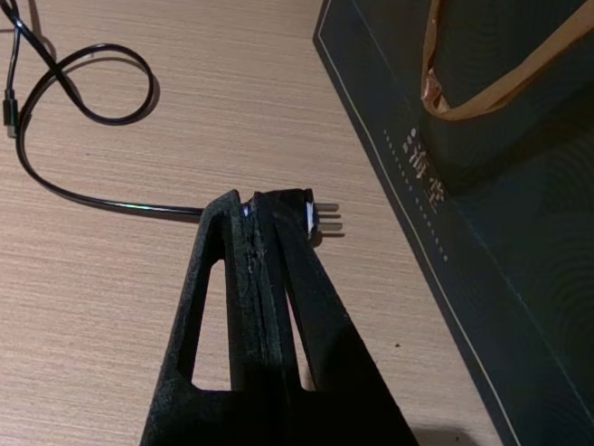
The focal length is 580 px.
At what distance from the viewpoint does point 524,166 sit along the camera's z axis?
0.247 meters

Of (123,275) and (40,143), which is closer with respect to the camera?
(123,275)

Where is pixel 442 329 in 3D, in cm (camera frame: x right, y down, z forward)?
(7.1, 5.4, 31.0)

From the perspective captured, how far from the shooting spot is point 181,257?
0.992ft

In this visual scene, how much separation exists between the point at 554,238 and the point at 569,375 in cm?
5.3

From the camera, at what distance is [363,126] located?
35.8 centimetres

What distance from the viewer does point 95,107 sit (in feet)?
1.151

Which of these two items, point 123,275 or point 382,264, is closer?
point 123,275

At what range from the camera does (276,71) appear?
1.295 ft

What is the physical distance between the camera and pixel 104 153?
1.088 ft

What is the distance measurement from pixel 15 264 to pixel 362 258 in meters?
0.182

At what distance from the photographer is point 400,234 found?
1.108ft

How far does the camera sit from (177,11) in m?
0.413

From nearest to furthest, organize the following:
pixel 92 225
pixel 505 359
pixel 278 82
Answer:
1. pixel 505 359
2. pixel 92 225
3. pixel 278 82

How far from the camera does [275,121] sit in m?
0.369

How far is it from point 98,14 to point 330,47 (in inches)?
6.52

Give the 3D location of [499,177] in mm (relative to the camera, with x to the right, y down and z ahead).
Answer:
(82, -19, 261)

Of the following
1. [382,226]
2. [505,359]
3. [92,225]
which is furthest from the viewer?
[382,226]

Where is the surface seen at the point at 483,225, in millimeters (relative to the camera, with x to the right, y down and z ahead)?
(80, 1, 274)

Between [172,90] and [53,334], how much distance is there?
0.580 feet

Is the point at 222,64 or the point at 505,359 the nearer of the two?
the point at 505,359

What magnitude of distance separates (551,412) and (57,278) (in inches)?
8.99

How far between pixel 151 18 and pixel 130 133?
11.0cm
